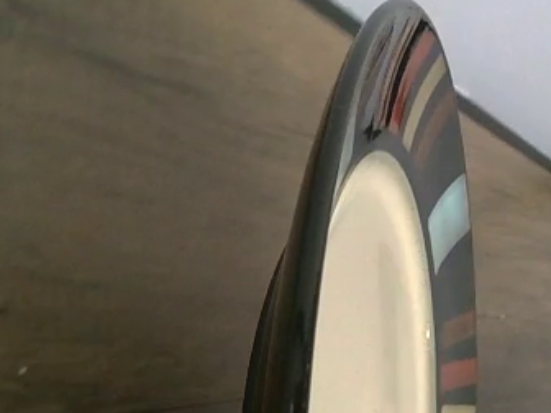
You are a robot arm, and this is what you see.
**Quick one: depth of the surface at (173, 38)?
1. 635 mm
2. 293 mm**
2

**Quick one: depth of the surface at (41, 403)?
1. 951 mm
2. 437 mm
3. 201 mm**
3

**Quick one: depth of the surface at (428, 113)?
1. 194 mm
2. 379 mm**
1

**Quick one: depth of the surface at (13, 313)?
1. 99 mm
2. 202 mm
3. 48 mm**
2

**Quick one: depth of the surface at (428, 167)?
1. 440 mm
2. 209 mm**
2

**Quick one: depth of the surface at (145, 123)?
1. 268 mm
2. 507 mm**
1

